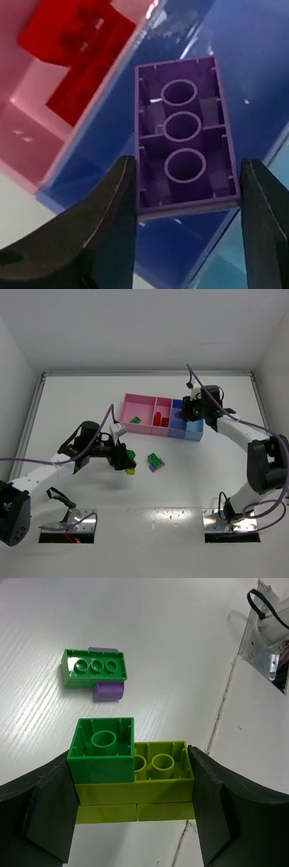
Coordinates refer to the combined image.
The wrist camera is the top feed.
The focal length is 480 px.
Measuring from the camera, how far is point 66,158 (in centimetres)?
21.0

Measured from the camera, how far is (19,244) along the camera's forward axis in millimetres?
88

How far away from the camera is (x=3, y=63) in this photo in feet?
0.863

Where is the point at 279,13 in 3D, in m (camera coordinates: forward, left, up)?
(0.246, -0.073, 0.071)

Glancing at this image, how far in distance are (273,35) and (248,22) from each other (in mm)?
16

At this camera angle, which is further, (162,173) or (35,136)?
(35,136)

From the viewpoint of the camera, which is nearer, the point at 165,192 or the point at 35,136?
the point at 165,192

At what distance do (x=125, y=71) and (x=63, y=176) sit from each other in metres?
0.054

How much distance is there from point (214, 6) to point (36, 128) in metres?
0.121

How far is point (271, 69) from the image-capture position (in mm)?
248

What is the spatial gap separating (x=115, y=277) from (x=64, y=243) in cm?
1.8

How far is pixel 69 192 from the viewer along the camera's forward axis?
0.221 m

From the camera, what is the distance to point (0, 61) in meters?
0.259

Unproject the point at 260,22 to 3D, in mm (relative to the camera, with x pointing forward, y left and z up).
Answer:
(249, -63, 66)

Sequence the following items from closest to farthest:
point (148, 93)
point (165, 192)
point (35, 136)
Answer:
point (165, 192) → point (148, 93) → point (35, 136)

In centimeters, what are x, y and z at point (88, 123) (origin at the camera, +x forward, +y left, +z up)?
(20.8, 2.4, 0.9)

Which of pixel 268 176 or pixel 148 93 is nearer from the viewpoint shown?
pixel 268 176

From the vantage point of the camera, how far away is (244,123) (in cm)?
25.4

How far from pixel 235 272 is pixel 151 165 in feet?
0.415

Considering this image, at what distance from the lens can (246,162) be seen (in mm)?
138

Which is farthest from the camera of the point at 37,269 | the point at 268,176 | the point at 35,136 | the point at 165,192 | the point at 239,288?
the point at 35,136

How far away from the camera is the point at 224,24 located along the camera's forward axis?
0.834ft

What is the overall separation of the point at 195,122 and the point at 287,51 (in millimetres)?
117
